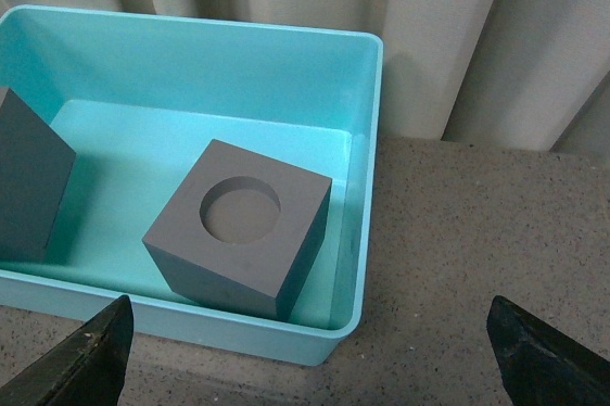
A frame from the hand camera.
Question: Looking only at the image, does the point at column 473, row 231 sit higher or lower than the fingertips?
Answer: higher

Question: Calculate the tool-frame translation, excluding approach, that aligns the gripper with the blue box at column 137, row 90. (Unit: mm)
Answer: 135 millimeters to the left / 39 millimeters down

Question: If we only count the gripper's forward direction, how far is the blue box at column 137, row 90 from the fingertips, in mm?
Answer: about 343 millimeters

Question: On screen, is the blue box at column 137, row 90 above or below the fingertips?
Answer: above

